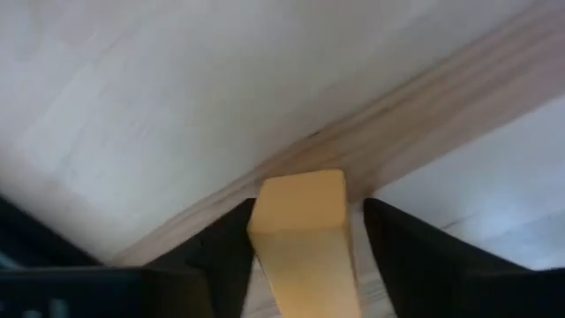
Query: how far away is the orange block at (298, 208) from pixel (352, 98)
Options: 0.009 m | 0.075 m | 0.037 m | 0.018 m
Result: 0.037 m
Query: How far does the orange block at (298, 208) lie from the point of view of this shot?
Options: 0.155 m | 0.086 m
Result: 0.086 m
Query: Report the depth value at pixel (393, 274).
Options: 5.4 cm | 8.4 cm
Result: 8.4 cm
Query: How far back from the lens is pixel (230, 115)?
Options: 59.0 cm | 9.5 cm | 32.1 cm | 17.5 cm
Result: 9.5 cm
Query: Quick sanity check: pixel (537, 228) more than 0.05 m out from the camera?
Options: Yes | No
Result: Yes
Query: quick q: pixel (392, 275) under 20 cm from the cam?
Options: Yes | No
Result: Yes
